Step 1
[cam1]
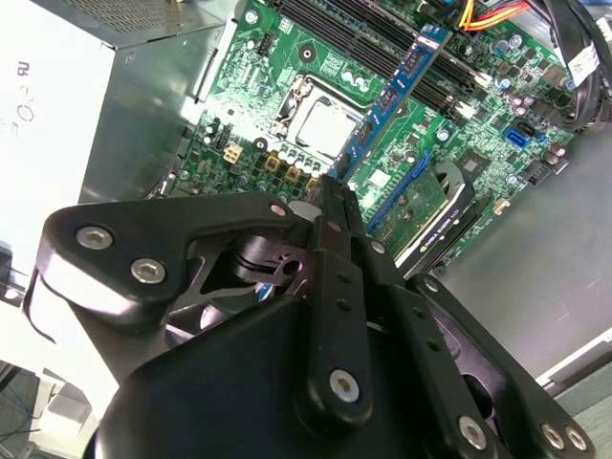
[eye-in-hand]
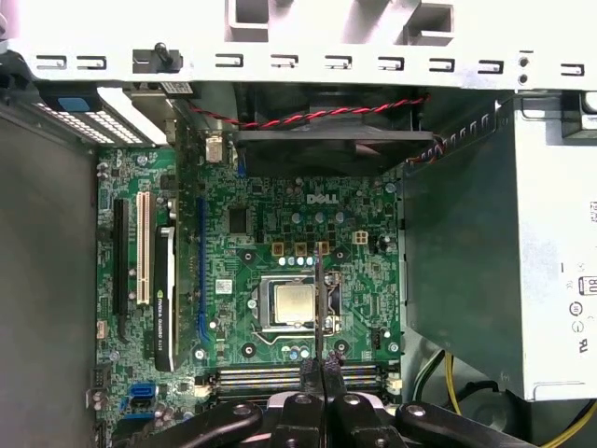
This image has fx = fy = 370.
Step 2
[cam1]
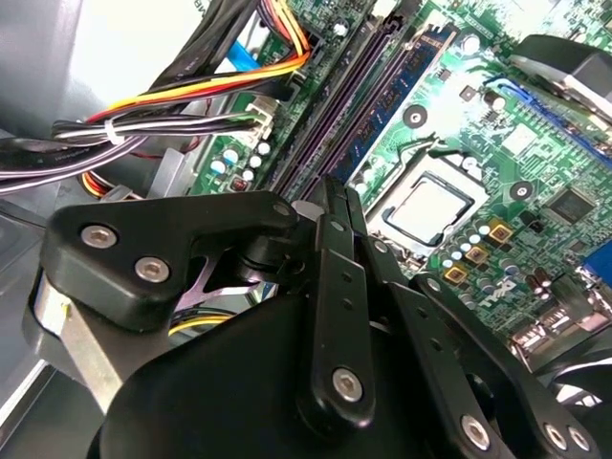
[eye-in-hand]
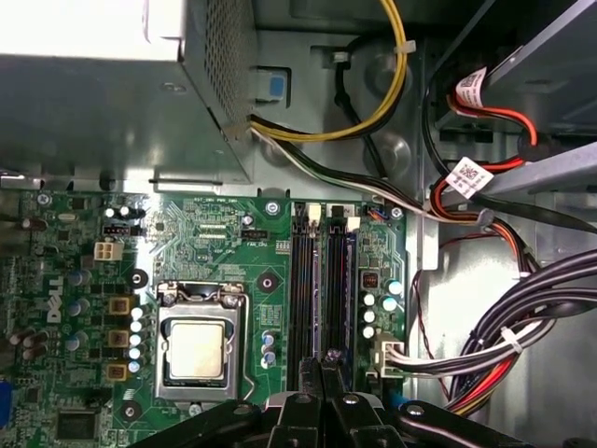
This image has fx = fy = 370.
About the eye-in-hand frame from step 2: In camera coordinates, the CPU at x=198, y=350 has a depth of 20.6 cm.
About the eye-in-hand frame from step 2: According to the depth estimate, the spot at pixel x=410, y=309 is 22.5 cm from the camera.
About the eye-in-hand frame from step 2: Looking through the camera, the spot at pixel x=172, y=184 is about 21.8 cm away.
